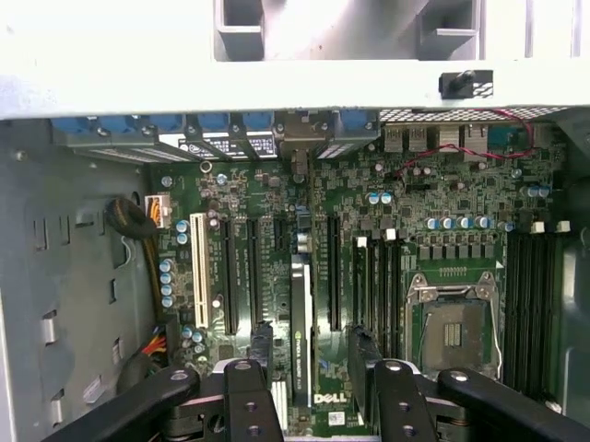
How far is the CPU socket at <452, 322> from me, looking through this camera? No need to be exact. 0.29 m
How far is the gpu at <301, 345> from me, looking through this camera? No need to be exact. 0.22 m
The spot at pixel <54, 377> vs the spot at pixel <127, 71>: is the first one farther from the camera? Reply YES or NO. YES
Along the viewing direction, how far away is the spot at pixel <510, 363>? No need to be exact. 0.29 m
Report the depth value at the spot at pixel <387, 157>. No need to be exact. 0.28 m
